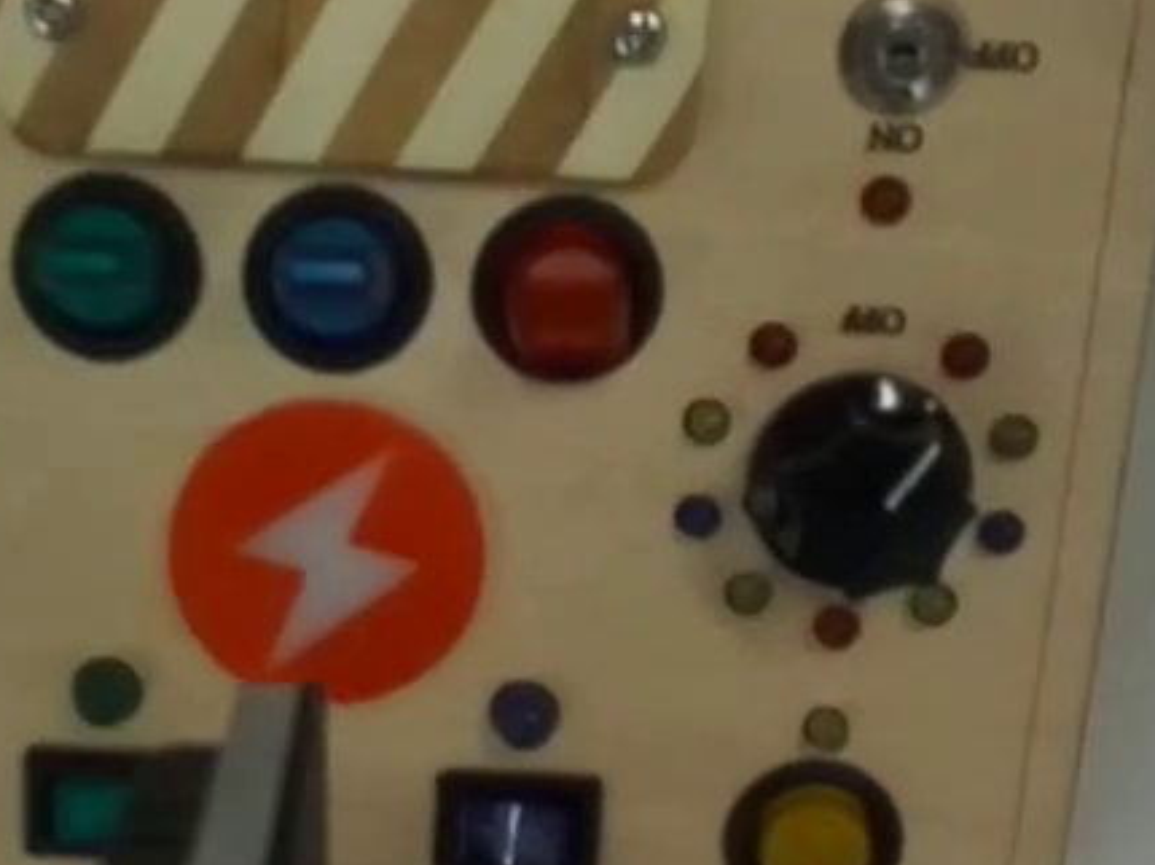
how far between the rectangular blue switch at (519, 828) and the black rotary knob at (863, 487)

0.063 m

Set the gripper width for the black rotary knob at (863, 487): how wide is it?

0.026 m

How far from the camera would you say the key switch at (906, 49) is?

0.223 m

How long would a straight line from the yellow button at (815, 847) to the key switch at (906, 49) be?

0.097 m

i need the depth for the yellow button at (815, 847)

0.246 m

